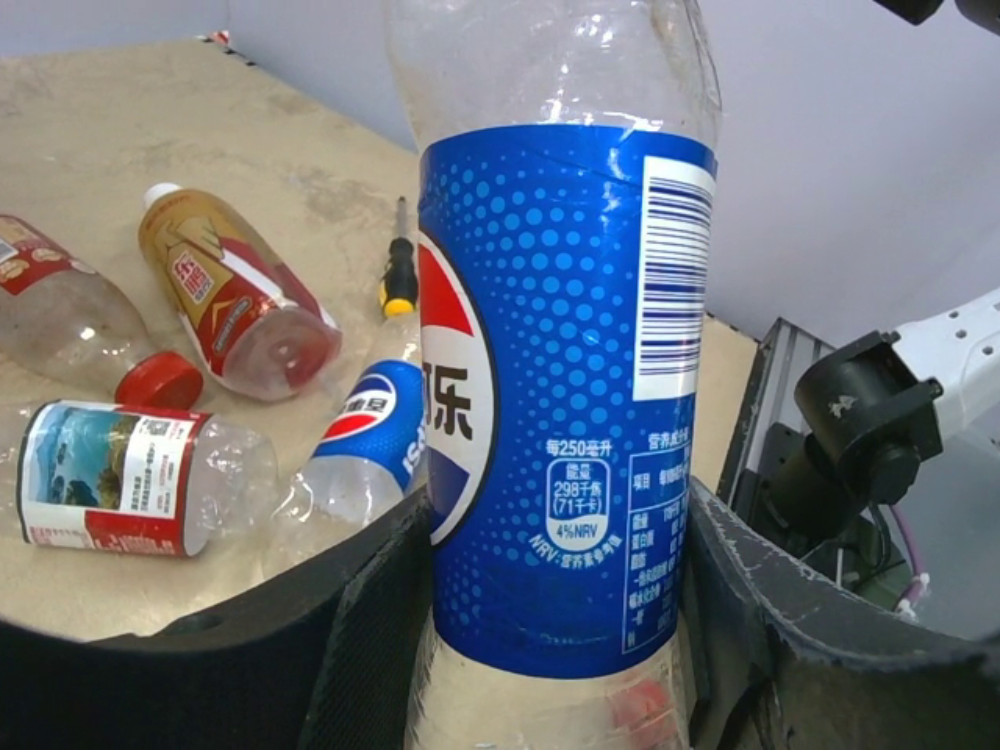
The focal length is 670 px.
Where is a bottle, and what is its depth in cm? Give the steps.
Position in the image: (52, 313)
Opposite edges: (28, 366), (97, 274)
Size in pixels = √((97 - 28)² + (366 - 274)²) = 115 px
True size ≈ 5.9 cm
Distance from the camera = focal length · true size / size in pixels = 670 · 5.9 / 115 = 34.4 cm
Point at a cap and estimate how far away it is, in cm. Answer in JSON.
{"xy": [163, 383], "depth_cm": 34.8}
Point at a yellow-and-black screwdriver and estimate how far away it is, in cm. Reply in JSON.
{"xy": [397, 289], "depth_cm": 49.7}
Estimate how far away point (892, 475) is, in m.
0.407
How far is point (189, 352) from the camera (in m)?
0.404
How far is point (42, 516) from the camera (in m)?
0.284
